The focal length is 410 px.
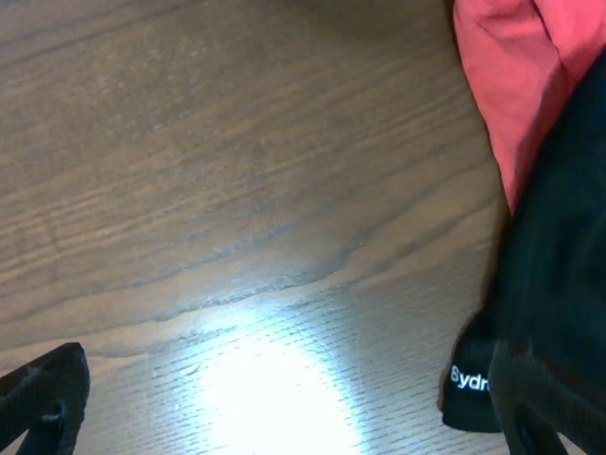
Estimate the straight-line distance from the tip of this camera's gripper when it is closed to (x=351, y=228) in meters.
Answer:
0.164

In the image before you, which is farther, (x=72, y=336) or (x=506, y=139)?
(x=72, y=336)

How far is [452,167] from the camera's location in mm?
247

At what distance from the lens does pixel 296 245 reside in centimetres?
25.3

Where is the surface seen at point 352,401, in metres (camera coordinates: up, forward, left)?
(-0.113, 0.269, -0.032)

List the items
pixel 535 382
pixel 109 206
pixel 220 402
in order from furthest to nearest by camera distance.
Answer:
pixel 220 402, pixel 109 206, pixel 535 382

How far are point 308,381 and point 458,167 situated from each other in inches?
6.42

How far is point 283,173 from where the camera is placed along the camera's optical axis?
0.808 ft

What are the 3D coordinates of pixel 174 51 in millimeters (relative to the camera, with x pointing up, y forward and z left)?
(103, 235, 75)

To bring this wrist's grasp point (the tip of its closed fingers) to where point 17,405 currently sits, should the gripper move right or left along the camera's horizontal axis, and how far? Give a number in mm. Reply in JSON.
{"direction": "left", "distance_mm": 47}

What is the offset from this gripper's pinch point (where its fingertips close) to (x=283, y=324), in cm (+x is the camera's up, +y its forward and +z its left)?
(-2.7, 16.6, 0.8)

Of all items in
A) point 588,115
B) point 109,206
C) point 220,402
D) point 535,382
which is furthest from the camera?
point 220,402

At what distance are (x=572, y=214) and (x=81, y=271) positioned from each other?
0.293 meters

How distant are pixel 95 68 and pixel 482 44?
0.725ft

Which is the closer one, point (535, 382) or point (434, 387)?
point (535, 382)

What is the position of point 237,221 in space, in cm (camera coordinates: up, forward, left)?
(0.4, 25.0, 4.0)

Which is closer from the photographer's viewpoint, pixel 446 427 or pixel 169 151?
pixel 169 151

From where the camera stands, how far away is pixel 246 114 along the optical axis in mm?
241

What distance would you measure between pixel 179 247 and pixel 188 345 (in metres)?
0.065

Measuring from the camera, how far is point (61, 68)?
0.236m

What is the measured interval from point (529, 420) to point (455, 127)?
194 millimetres

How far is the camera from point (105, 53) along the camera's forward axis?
0.770 ft

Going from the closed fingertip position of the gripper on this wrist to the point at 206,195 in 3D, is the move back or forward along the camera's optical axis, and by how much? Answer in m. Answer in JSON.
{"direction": "forward", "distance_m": 0.153}

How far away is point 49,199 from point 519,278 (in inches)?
11.28

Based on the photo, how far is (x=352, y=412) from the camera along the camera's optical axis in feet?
0.886

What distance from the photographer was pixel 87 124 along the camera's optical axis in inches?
9.47

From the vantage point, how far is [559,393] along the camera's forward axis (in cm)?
7.3
